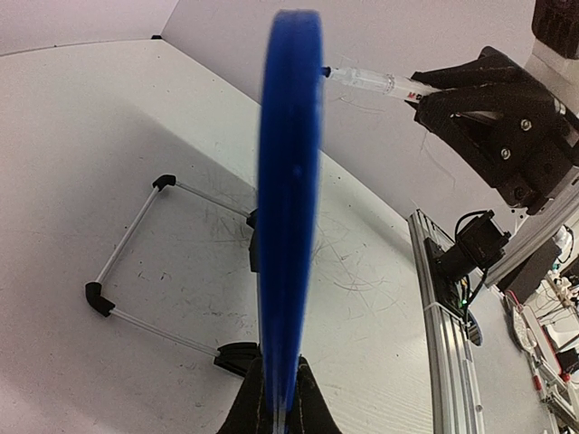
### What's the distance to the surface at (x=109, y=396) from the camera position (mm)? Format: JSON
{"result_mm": 140}

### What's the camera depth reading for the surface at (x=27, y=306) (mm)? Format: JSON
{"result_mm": 142}

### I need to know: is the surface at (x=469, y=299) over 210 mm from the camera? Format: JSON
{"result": true}

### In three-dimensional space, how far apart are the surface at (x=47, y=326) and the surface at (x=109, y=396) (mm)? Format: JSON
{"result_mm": 58}

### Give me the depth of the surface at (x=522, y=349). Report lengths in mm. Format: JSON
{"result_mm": 544}

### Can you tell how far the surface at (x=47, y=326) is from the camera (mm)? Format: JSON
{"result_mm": 143}

